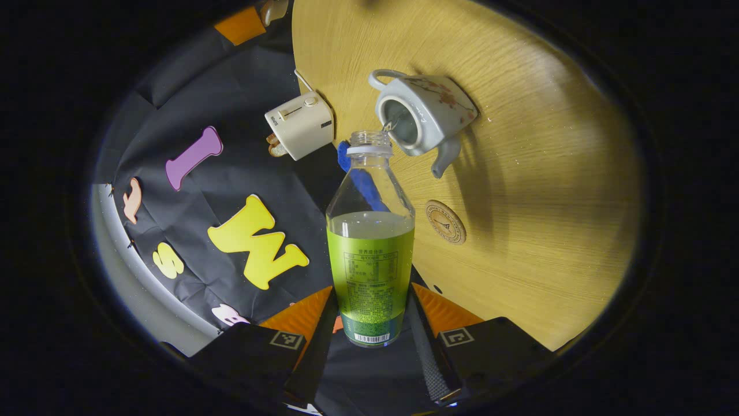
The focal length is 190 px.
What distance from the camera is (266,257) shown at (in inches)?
22.65

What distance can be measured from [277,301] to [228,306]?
30.4 cm

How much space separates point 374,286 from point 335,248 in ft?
0.115

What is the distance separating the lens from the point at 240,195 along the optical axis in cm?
52.2

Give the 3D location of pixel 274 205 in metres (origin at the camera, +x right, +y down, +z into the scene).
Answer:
(-0.315, -0.029, 0.558)

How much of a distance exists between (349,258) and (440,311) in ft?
0.222

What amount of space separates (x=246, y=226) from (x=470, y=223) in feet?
2.134

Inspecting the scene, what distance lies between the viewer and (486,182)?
16.3 cm

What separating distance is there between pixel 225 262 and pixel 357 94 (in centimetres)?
76.7

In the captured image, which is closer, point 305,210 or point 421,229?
point 421,229

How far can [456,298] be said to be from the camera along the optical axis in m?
0.483

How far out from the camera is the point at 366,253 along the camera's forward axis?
9.7 centimetres

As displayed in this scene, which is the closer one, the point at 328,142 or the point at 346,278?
the point at 346,278

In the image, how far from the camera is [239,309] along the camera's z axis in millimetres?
592

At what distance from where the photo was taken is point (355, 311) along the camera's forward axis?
0.108 m

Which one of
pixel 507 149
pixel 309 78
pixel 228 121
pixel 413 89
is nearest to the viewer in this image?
pixel 413 89

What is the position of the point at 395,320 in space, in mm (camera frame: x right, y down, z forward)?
(20, 92, 115)

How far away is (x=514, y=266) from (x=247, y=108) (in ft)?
3.050

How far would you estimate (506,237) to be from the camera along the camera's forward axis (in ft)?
0.584

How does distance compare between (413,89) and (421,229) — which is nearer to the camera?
(413,89)

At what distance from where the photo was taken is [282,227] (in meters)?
0.573

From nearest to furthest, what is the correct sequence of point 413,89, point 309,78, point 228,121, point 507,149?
point 413,89, point 507,149, point 309,78, point 228,121

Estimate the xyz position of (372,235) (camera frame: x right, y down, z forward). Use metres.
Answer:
(0.002, 0.013, 0.096)
